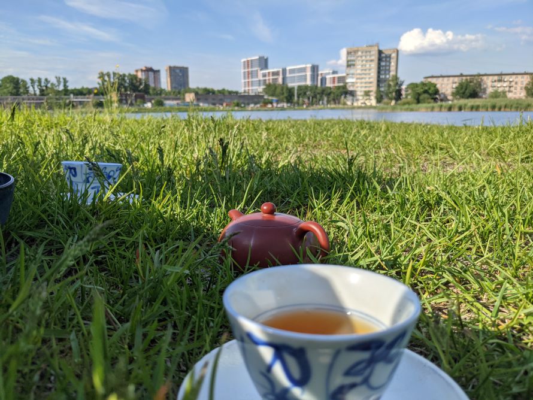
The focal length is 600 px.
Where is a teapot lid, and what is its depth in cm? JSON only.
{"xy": [267, 217], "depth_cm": 62.3}
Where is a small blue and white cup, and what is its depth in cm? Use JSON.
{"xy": [90, 177], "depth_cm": 77.8}
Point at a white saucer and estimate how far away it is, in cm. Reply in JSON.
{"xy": [109, 197], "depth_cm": 73.7}
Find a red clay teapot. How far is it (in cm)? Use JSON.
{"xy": [271, 237], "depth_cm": 60.2}
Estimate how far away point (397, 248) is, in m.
0.651
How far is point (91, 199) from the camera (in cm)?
72.5
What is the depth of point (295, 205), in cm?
83.5
